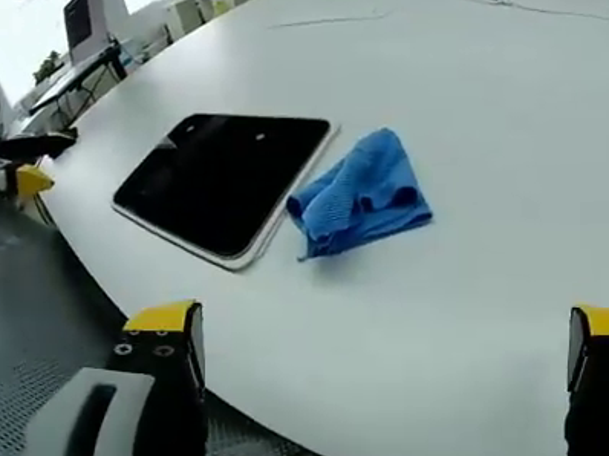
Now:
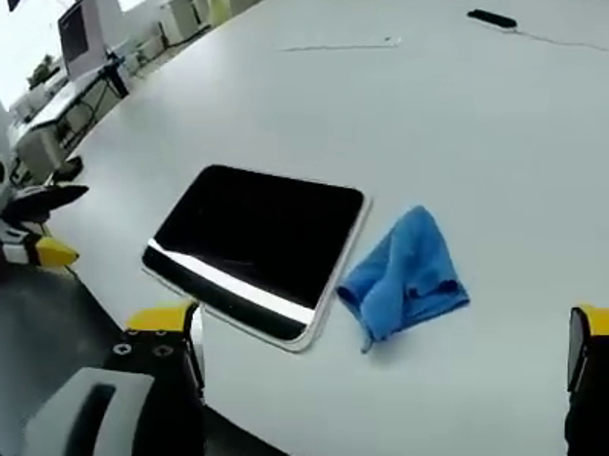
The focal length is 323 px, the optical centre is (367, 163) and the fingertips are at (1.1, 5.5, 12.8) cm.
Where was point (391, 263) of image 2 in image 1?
[343, 171]
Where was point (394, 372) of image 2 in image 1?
[337, 291]
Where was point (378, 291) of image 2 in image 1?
[323, 195]
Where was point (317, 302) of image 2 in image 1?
[264, 220]
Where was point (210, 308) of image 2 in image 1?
[164, 232]
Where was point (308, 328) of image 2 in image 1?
[251, 244]
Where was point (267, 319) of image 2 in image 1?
[213, 237]
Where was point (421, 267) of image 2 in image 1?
[379, 180]
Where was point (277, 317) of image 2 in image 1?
[223, 235]
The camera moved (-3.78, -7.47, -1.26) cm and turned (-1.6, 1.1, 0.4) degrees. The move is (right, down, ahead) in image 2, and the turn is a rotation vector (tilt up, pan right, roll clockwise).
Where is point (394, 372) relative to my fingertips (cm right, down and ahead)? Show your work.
Match in image 1: (337, 291)
Lens distortion: too large to triangulate
Depth by eye: about 19.1 cm
Right of the camera: about 1.9 cm
Down from the camera: about 14.6 cm
Offset = (right, down, depth) - fingertips = (1.9, 14.6, 19.1) - (1.1, 5.5, 12.8) = (0.8, 9.1, 6.3) cm
Is that point where the fingertips would close? no
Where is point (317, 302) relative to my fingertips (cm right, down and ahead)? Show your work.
Match in image 1: (264, 220)
Lens distortion: too large to triangulate
Depth by eye: about 23.3 cm
Right of the camera: about -3.9 cm
Down from the camera: about 10.8 cm
Offset = (right, down, depth) - fingertips = (-3.9, 10.8, 23.3) - (1.1, 5.5, 12.8) = (-5.0, 5.3, 10.5) cm
Is that point where the fingertips would close? no
